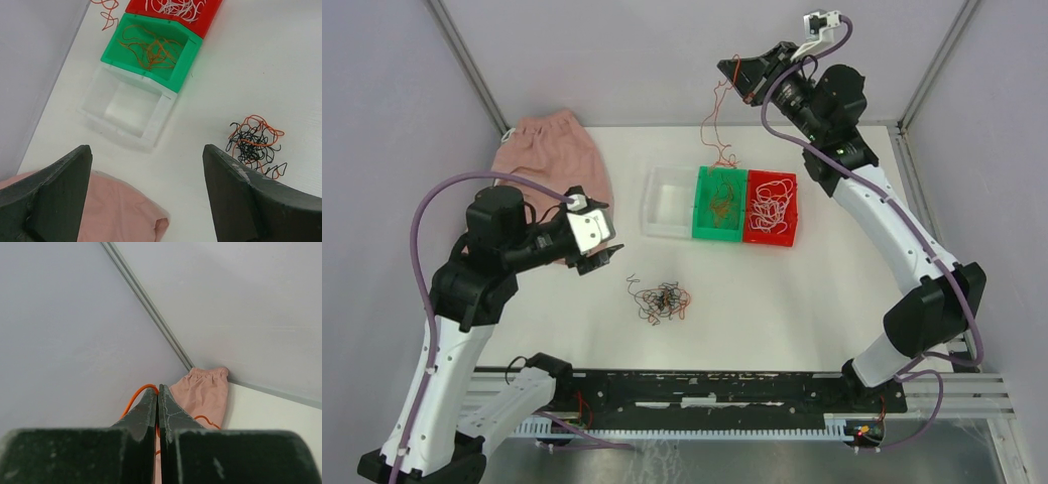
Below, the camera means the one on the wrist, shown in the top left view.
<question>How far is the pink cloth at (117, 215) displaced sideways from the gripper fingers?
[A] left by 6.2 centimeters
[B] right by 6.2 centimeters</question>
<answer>[A] left by 6.2 centimeters</answer>
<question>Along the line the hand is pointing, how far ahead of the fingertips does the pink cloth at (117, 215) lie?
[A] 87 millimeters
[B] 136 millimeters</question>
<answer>[A] 87 millimeters</answer>
